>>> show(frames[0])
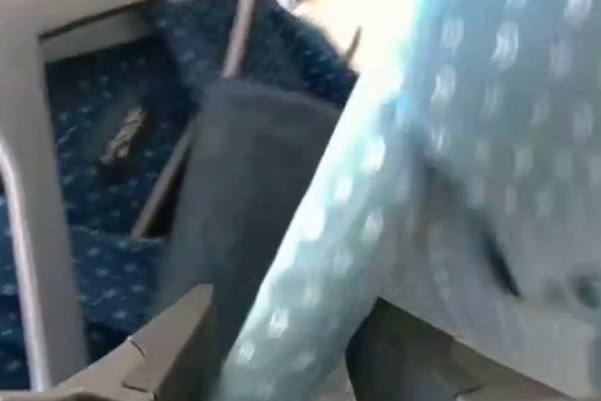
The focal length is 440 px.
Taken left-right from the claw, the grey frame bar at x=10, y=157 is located 10.2 cm to the left.
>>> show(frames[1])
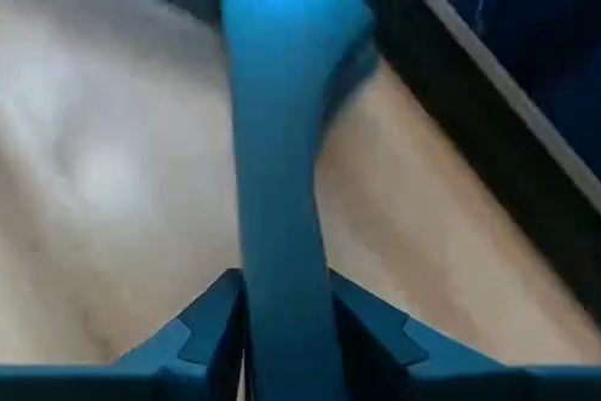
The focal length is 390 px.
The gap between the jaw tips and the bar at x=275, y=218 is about 3.1 cm.
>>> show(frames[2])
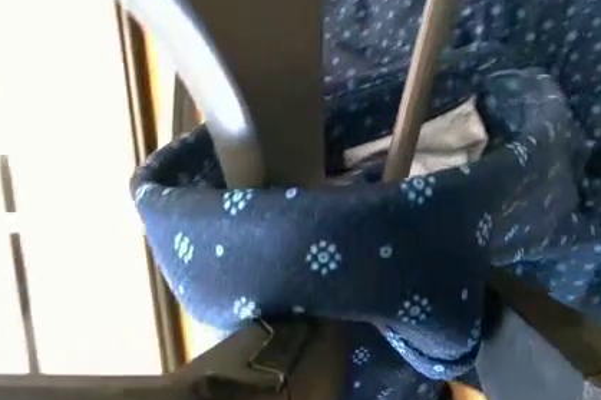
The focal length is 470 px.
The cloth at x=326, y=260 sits 4.2 cm from the gripper's fingertips.
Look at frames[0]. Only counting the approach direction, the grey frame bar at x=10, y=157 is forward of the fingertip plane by 7.5 cm.
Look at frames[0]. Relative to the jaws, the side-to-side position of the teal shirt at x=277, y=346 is 0.3 cm to the left.
